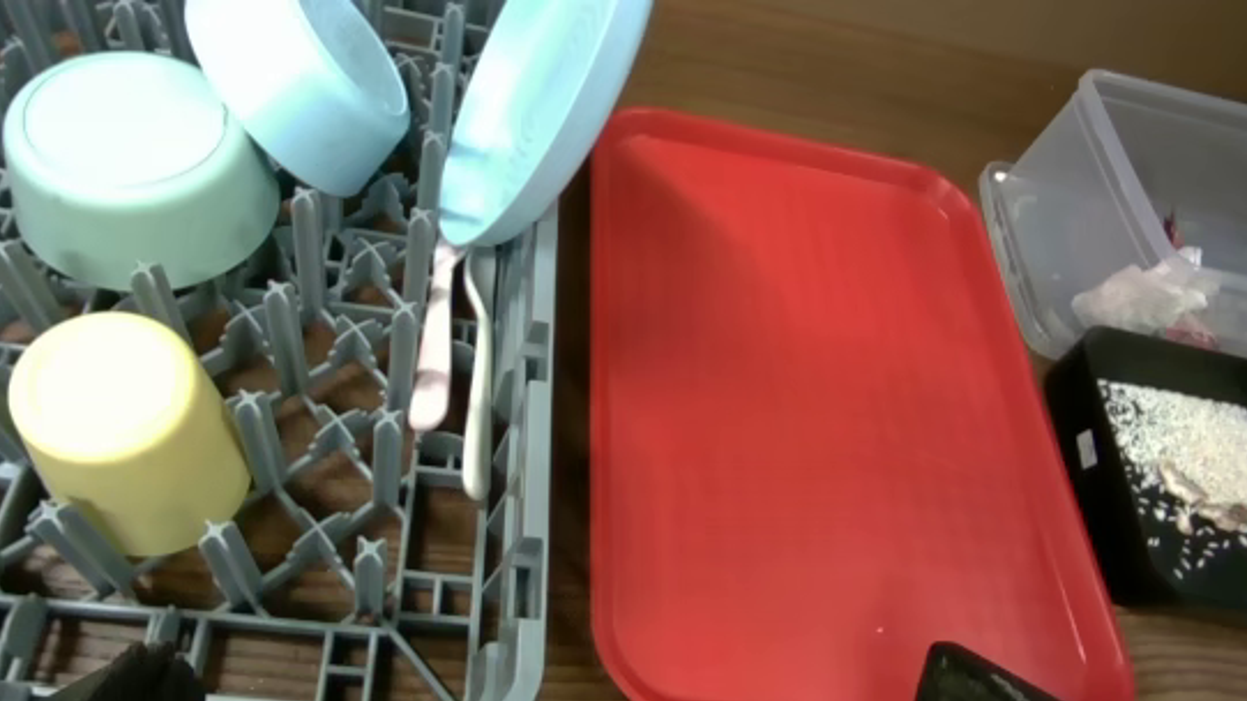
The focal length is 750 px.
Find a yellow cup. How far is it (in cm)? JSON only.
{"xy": [121, 413], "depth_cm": 24.0}
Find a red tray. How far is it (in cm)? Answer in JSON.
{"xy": [837, 522], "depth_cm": 41.8}
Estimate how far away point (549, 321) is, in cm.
31.7
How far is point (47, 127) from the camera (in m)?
0.312
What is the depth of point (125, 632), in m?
0.312
